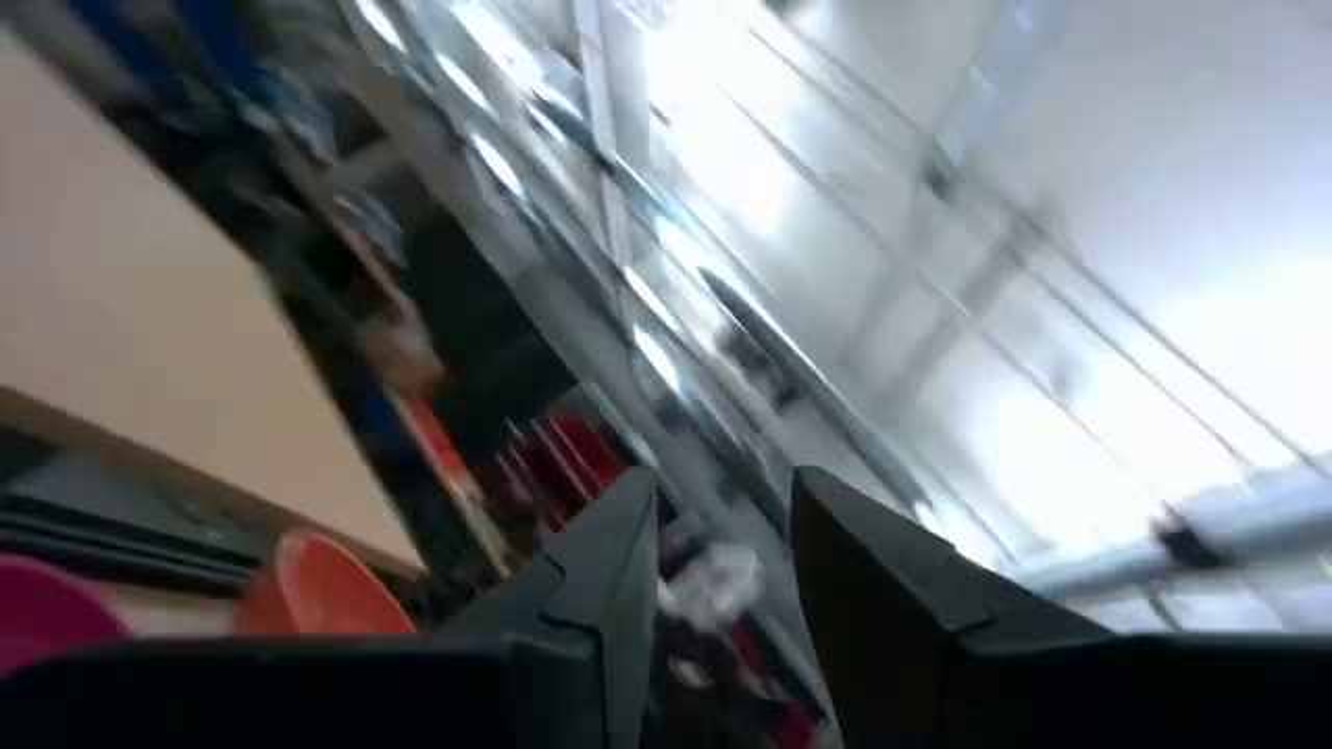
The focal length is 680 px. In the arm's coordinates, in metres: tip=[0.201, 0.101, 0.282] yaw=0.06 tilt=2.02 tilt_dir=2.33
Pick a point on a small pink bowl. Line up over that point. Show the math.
Small pink bowl: at (57, 616)
Where the gripper would land: below the picture
Error right in the picture ≈ -0.201 m
Error up in the picture ≈ 0.244 m
Picture right, in the arm's axes = (cos(yaw), sin(yaw)) = (cos(0.06), sin(0.06)) = (0.998, 0.060)
Picture up, in the arm's axes = (-sin(yaw), cos(yaw)) = (-0.060, 0.998)
Move = error right × picture right + error up × picture up = -0.201 × (0.998, 0.060) + 0.244 × (-0.060, 0.998) = (-0.215, 0.231) m
Goal = tip + move = (0.201, 0.101) + (-0.215, 0.231) = (-0.014, 0.332) m
Distance to move = √((-0.215)² + 0.231²) = 0.316 m
Already lined up (within 0.02 m)? 0.316 ≥ 0.02, so no
